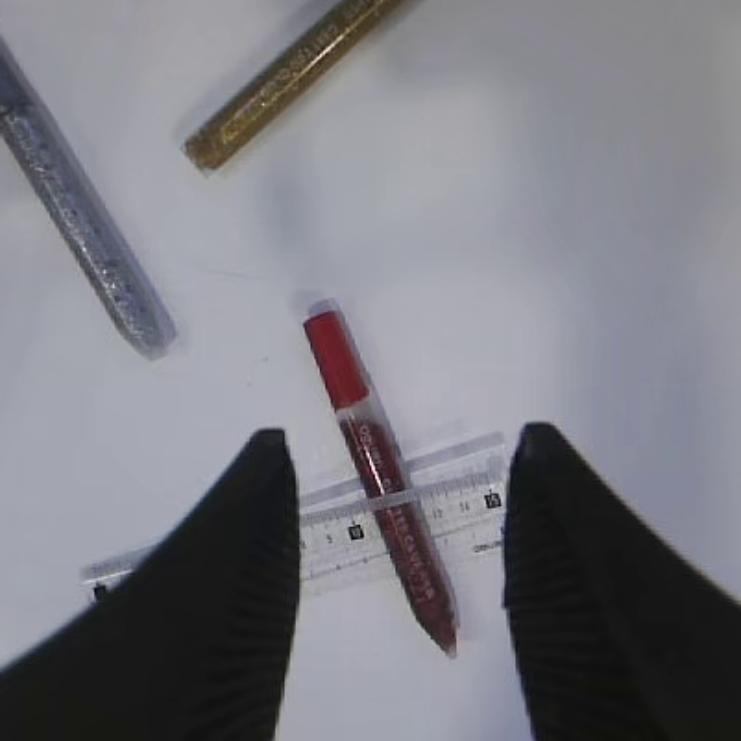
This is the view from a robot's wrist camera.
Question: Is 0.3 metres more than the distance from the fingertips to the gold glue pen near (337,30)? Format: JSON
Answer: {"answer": true}

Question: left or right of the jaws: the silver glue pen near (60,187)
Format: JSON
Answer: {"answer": "left"}

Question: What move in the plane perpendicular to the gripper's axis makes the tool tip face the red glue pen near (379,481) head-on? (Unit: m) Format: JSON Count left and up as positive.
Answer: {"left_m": 0.003, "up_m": -0.129}

